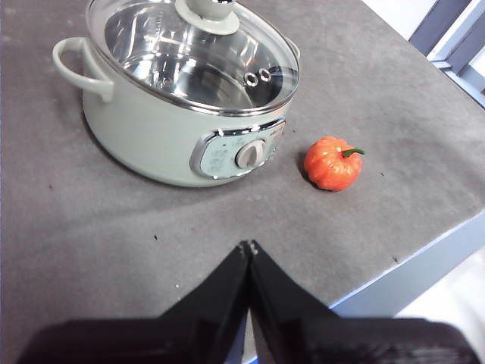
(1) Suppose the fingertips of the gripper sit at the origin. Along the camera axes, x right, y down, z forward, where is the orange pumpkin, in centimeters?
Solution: (11.7, -5.1, 34.2)
